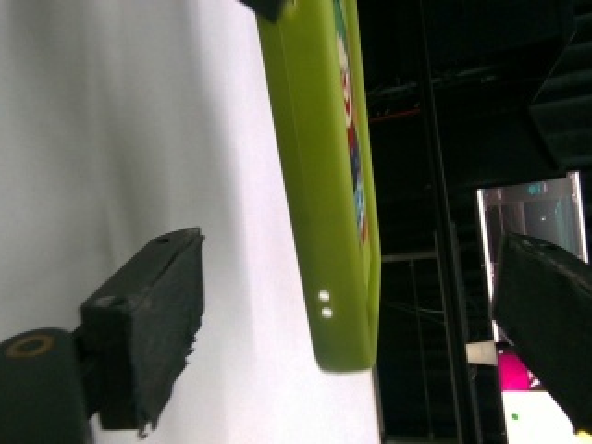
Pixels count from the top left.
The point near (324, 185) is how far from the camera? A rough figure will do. Roughly 9 cm.
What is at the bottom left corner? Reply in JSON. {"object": "black gripper finger"}
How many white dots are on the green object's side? Two
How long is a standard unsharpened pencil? About 19 cm
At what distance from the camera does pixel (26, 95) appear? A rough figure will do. Roughly 11 cm.
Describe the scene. A close-up, tilted view from a robot's wrist or hand-held gripper shows dark gripper parts at the left and right edges. In the middle is a long green object with rounded corners and a colourful picture on one face, against a pale white-grey surface. The right side is mostly dark, with a bright framed panel and some pink and white items.
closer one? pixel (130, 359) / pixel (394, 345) Pixel (130, 359).
